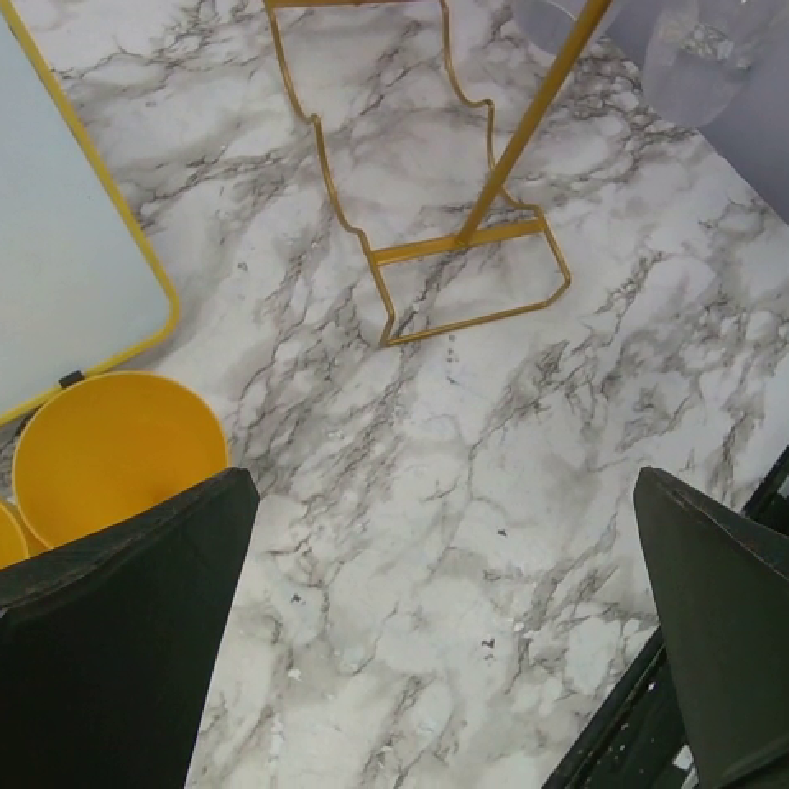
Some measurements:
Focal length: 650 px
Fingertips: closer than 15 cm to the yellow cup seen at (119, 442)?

no

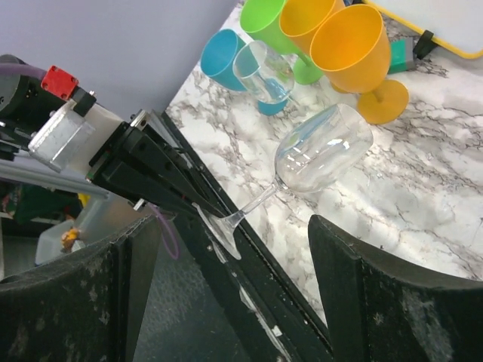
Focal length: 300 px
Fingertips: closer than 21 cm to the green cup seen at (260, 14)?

no

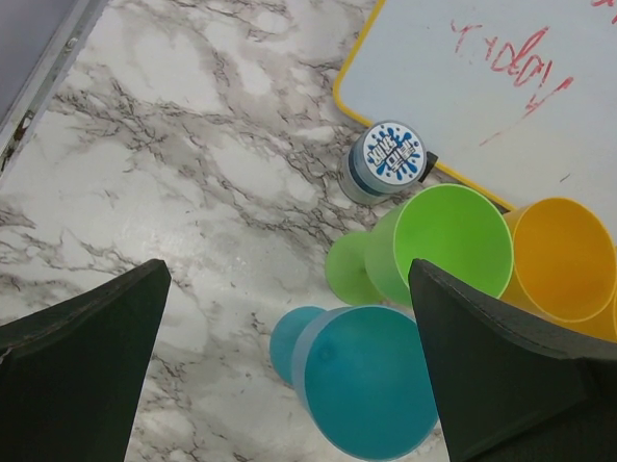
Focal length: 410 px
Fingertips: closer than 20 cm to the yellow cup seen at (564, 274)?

no

